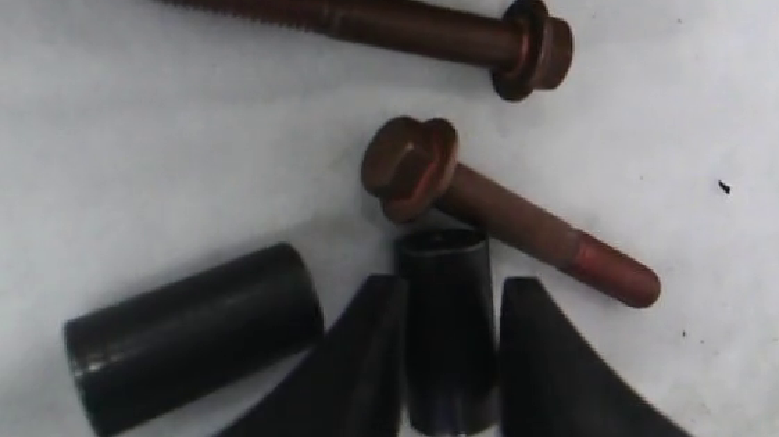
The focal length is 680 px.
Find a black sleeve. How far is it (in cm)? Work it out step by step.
Position in the image: (445, 353)
Edge pixels: (438, 230), (459, 435)
Span in the image = √((459 − 438)² + (435 − 230)²) = 206 px
Physical span ≈ 3.4 cm
Distance = focal length × physical span ÷ span in the image = 680 × 3.4 ÷ 206 = 11.2 cm
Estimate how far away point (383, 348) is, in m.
0.092
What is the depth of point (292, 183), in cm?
12.0
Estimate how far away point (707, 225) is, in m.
0.166
